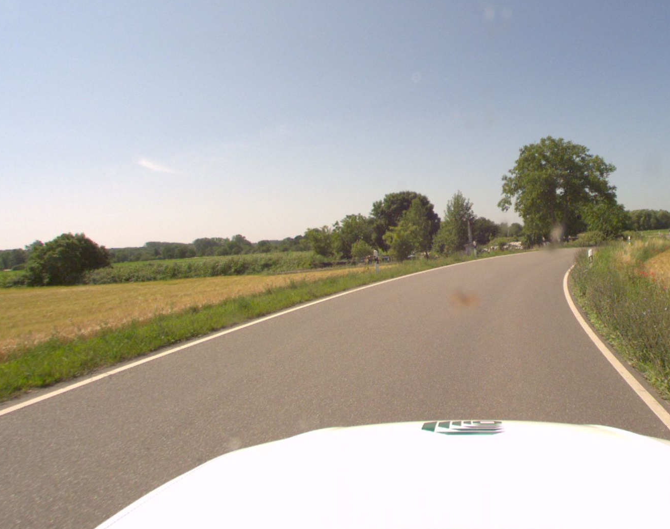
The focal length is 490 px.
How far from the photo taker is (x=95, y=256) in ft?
273

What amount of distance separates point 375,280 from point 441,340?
952cm

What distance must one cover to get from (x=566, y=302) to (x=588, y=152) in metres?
45.0

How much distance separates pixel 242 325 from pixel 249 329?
15.8 inches

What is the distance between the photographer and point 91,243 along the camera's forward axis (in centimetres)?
8637

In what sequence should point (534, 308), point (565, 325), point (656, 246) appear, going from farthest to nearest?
point (656, 246)
point (534, 308)
point (565, 325)

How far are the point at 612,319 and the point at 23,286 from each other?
83480 millimetres

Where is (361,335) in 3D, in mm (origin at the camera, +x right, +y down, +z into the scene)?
(478, 1080, 7764)

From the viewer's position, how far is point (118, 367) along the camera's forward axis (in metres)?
6.67

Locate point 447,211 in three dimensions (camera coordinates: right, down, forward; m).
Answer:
(9.80, -4.45, 40.92)

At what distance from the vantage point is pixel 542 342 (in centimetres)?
654

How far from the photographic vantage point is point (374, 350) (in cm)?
664

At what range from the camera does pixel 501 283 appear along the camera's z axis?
14765mm

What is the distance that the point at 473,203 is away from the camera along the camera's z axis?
3934 centimetres

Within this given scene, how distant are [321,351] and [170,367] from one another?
1.75 metres

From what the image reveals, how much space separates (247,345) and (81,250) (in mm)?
82307

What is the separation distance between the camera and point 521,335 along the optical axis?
7.17 metres

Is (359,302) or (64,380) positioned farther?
(359,302)

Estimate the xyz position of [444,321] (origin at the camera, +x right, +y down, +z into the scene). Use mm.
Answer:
(1985, 1013, 8590)

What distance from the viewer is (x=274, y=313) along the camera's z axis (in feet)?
34.3

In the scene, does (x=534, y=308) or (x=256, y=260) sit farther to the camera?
(x=256, y=260)

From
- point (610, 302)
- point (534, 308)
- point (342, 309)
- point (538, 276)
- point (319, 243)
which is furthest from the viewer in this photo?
point (319, 243)

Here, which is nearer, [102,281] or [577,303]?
[577,303]
